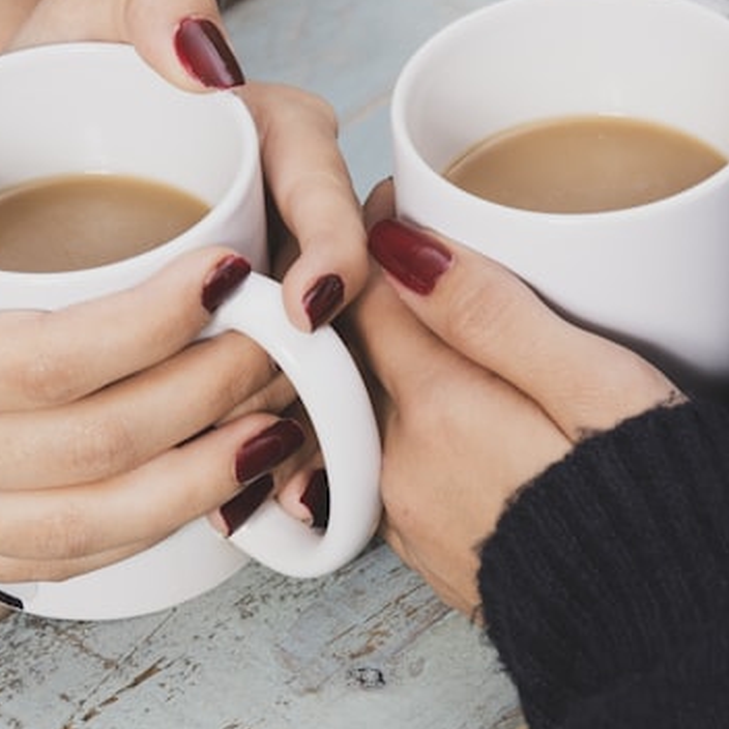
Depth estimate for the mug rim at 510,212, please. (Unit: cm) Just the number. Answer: 56.0
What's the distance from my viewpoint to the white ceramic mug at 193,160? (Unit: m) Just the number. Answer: 0.604
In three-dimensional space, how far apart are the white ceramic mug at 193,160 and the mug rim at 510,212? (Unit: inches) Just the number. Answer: 3.1
